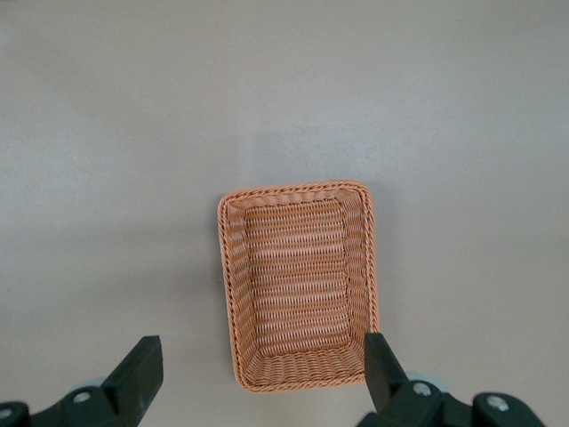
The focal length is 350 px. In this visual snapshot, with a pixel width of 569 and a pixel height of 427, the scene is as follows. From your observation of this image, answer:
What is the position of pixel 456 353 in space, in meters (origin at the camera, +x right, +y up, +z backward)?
(0.313, -0.256, -0.630)

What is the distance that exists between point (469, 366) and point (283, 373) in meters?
0.35

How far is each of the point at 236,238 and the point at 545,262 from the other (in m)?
0.55

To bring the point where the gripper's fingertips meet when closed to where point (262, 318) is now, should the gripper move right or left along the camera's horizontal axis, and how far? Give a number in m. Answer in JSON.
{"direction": "left", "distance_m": 0.031}

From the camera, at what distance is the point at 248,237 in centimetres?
59.4

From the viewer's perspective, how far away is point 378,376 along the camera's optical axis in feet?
0.42

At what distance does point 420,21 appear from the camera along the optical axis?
0.57 metres

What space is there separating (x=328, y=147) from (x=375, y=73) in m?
0.15

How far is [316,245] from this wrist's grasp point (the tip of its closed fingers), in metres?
0.44

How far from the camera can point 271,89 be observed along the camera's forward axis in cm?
57.6

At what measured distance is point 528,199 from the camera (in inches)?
23.71

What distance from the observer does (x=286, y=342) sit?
0.61 m

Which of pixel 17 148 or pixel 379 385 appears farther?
pixel 17 148

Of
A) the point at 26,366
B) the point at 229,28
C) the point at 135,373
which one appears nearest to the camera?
the point at 135,373

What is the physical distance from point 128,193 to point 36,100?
0.21m

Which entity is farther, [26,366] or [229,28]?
[26,366]

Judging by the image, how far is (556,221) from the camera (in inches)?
23.89

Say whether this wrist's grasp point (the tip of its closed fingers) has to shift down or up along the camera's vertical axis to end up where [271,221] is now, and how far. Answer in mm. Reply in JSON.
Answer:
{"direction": "up", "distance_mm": 48}

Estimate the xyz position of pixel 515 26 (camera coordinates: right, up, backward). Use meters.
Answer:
(0.383, 0.316, -0.571)

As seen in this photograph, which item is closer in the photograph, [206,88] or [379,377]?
[379,377]

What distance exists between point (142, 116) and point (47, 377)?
49.6 cm

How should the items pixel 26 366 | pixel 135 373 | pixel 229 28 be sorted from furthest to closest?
1. pixel 26 366
2. pixel 229 28
3. pixel 135 373

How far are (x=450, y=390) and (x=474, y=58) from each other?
595 millimetres

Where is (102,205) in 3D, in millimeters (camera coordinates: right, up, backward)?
(-317, 15, -590)

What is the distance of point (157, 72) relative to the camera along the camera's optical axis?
1.867ft

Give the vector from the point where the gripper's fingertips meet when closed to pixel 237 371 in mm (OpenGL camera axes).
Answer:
(-70, -198, -401)

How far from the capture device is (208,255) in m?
0.60
